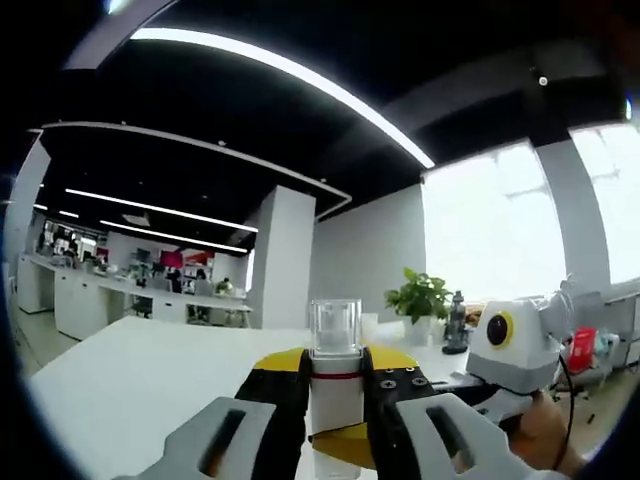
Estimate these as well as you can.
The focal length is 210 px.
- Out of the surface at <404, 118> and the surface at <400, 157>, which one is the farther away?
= surface at <400, 157>
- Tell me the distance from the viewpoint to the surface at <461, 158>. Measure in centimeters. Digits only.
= 212
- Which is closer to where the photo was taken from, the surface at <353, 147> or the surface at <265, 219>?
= surface at <353, 147>
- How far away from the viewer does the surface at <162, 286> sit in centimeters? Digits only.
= 274
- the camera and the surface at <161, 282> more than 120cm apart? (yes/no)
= yes
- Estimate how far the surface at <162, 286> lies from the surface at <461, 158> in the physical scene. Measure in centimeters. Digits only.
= 490
